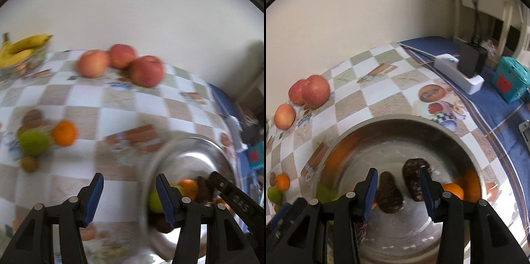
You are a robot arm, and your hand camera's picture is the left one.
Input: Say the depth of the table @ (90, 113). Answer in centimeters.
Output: 20.6 cm, roughly.
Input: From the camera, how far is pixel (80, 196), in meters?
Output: Somewhere near 0.071 m.
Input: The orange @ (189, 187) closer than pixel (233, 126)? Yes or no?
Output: yes
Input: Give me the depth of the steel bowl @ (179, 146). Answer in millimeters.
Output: 196 mm.
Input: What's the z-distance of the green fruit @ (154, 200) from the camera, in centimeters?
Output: 14.3 cm, roughly.
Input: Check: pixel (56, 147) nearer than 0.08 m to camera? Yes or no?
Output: no
